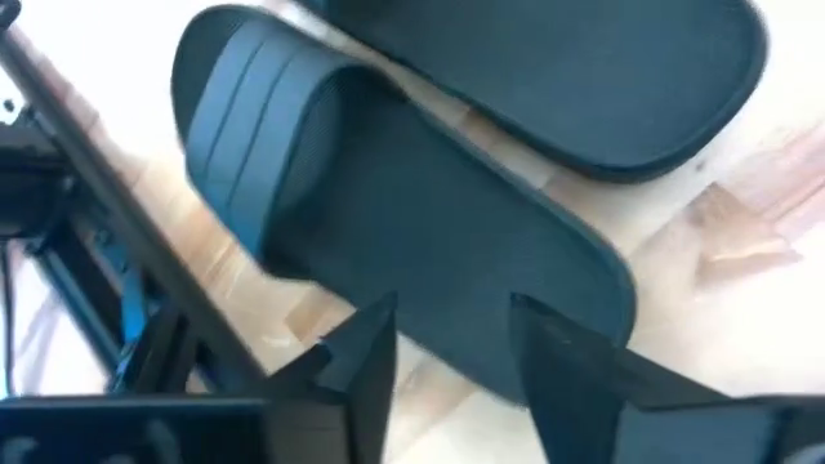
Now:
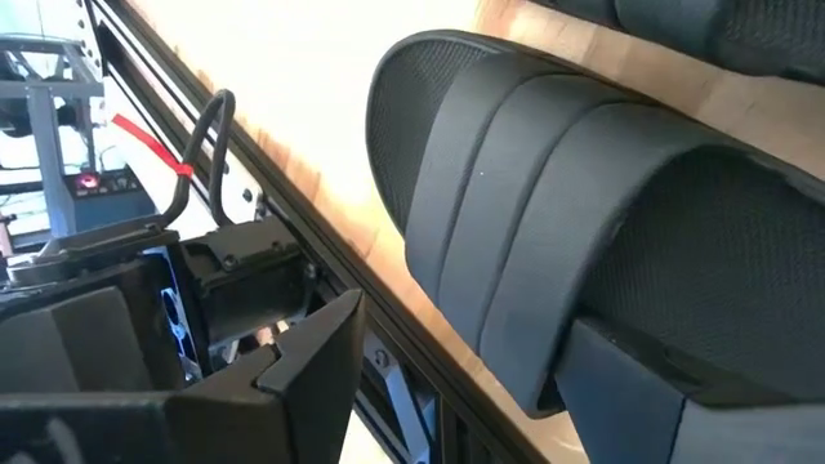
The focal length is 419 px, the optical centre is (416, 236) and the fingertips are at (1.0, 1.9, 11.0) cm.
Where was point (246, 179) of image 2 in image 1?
[12, 92]
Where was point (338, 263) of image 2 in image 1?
[101, 185]
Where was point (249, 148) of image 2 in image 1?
[23, 66]
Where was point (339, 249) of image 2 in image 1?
[105, 175]
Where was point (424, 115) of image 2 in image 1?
[216, 51]
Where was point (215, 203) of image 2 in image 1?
out of view
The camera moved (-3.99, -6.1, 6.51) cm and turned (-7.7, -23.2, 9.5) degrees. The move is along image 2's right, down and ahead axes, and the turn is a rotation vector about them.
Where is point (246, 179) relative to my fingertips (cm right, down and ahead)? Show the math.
Match in image 1: (12, 92)
Lens distortion: small
Without the rotation = (12, 92) rotated by (7.7, 23.2, -9.5) degrees = (231, 113)
Shift in y = 113 - 179 = -66 px
Pixels from centre = 113 - 236 = -123 px
Depth = (focal length × move down - pixels from centre × move ahead) / shift = (419 × (-6.1) - (-123) × 6.51) / (-66) = (-2555.9 - (-800.73)) / (-66) = -1755.17 / (-66) = 26.6 cm
Right of the camera = (x - centre x) × depth / focal length = (246 - 416) × 26.6 / 419 = -10.8 cm
Down from the camera = (y - centre y) × depth / focal length = (179 - 236) × 26.6 / 419 = -3.6 cm
Offset = (right, down, depth) - fingertips = (-10.8, -3.6, 26.6) - (1.0, 1.9, 11.0) = (-11.8, -5.5, 15.6) cm
Between the fingers? no
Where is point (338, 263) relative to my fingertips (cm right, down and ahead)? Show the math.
Match in image 1: (101, 185)
Lens distortion: small
Without the rotation = (101, 185) rotated by (7.7, 23.2, -9.5) degrees = (303, 173)
Shift in y = 173 - 263 = -90 px
Pixels from centre = 173 - 236 = -63 px
Depth = (focal length × move down - pixels from centre × move ahead) / shift = (419 × (-6.1) - (-63) × 6.51) / (-90) = (-2555.9 - (-410.13)) / (-90) = -2145.77 / (-90) = 23.8 cm
Right of the camera = (x - centre x) × depth / focal length = (338 - 416) × 23.8 / 419 = -4.4 cm
Down from the camera = (y - centre y) × depth / focal length = (263 - 236) × 23.8 / 419 = 1.5 cm
Offset = (right, down, depth) - fingertips = (-4.4, 1.5, 23.8) - (1.0, 1.9, 11.0) = (-5.4, -0.4, 12.8) cm
Between the fingers? no
